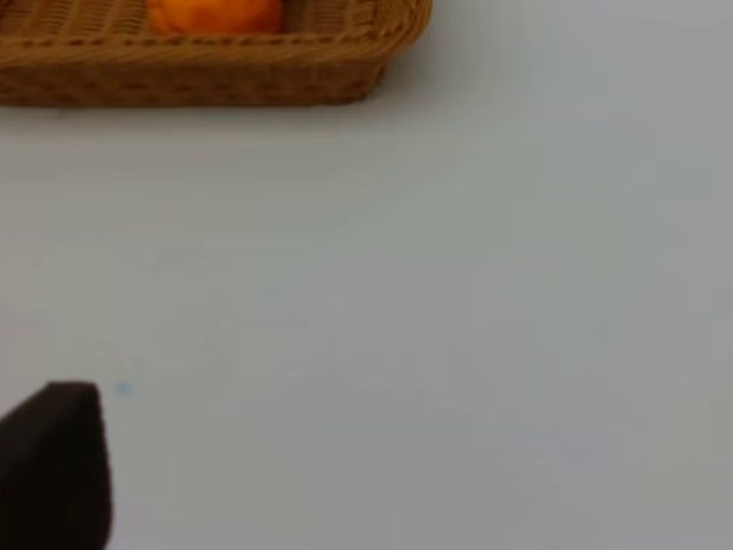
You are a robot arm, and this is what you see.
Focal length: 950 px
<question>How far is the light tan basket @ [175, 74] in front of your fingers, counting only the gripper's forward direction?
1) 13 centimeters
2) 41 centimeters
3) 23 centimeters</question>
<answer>2</answer>
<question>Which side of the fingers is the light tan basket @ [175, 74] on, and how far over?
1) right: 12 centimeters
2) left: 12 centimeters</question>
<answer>2</answer>
